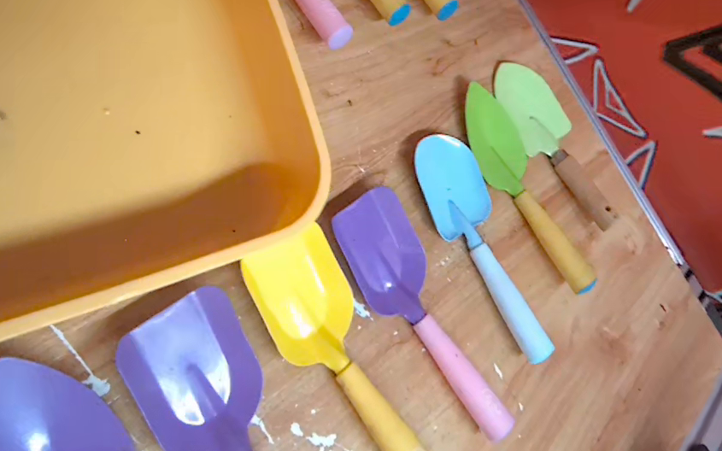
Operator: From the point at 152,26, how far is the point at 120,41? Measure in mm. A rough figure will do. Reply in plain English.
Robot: distance from the point at 152,26 to the point at 120,41 is roughly 27 millimetres
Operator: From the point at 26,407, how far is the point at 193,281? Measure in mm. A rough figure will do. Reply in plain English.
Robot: distance from the point at 26,407 to the point at 193,281 is roughly 109 millimetres
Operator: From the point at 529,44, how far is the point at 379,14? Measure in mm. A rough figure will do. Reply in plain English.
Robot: distance from the point at 529,44 to the point at 379,14 is roughly 209 millimetres
